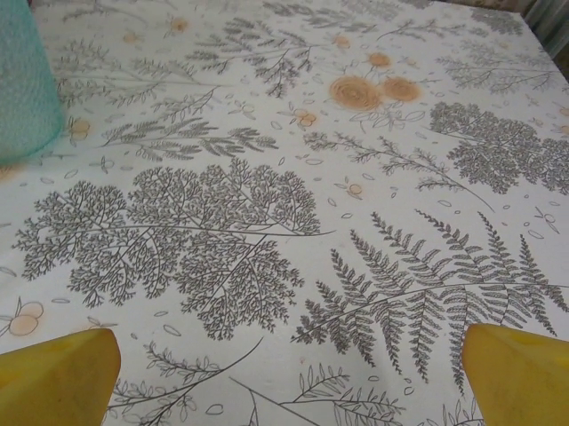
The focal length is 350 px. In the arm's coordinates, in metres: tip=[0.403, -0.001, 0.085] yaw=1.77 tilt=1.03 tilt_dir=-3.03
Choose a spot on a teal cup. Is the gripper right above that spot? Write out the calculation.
Teal cup: pixel (22, 80)
Where the gripper would land: (267, 383)
Gap right in the image ≈ -0.123 m
Gap up in the image ≈ 0.122 m
Image right, in the arm's axes = (cos(yaw), sin(yaw)) = (cos(1.77), sin(1.77)) = (-0.198, 0.980)
Image up, in the arm's axes = (-sin(yaw), cos(yaw)) = (-0.980, -0.198)
Move = gap right · image right + gap up · image up = -0.123 · (-0.198, 0.980) + 0.122 · (-0.980, -0.198) = (-0.095, -0.145) m
Target = tip + move = (0.403, -0.001) + (-0.095, -0.145) = (0.308, -0.146) m
Length of the move = √((-0.095)² + (-0.145)²) = 0.173 m
Lined up (within 0.02 m)? 0.173 ≥ 0.02, so no
